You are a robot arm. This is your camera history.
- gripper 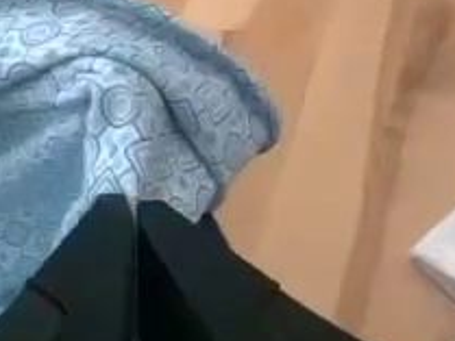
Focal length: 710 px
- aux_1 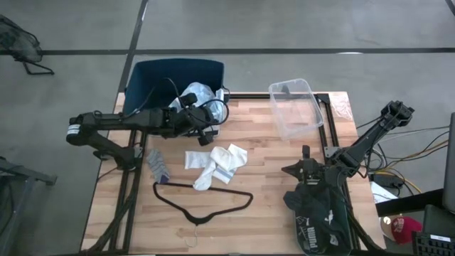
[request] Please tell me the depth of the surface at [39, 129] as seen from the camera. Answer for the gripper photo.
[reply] About 141 mm.
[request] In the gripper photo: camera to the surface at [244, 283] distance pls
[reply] About 79 mm.
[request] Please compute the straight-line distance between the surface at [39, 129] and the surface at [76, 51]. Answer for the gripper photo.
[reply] About 20 mm.
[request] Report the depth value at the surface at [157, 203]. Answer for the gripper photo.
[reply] About 104 mm.
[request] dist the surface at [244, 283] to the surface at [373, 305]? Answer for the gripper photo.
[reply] About 292 mm.
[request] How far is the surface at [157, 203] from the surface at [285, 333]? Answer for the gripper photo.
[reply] About 40 mm.
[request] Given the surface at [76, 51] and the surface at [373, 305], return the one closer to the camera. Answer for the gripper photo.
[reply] The surface at [76, 51].
